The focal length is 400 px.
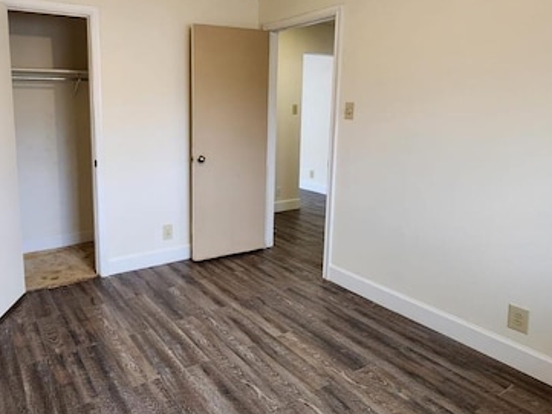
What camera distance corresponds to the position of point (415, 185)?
2.71 meters

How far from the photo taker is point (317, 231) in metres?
4.55

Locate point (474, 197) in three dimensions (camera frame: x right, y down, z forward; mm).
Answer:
(1042, -78, 2485)

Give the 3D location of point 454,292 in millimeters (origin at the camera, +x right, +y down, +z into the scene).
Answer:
(976, 465, 2650)

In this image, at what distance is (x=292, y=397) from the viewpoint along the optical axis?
2040 mm

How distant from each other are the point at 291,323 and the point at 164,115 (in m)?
1.82

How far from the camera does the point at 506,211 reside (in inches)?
94.2

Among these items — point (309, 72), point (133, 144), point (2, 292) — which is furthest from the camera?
point (309, 72)

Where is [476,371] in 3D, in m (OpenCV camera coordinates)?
(0.97, 0.82, 2.42)

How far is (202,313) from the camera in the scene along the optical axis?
8.72ft

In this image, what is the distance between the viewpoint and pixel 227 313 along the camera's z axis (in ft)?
8.82

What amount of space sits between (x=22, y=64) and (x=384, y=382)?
3.50 meters

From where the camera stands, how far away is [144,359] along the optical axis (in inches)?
84.7

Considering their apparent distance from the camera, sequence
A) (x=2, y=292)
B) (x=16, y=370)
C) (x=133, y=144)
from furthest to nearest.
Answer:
(x=133, y=144) → (x=2, y=292) → (x=16, y=370)

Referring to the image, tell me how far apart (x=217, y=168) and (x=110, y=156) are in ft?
3.02

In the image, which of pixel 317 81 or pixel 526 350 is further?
pixel 317 81

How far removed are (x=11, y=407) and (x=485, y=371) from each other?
2344 mm

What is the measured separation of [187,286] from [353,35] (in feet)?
7.13

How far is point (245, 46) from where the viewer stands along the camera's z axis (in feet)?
10.8

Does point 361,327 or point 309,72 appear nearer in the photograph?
point 361,327

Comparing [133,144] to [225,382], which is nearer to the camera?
[225,382]

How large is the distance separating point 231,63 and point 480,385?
263 centimetres

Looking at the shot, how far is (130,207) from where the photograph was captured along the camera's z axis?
3.08 meters
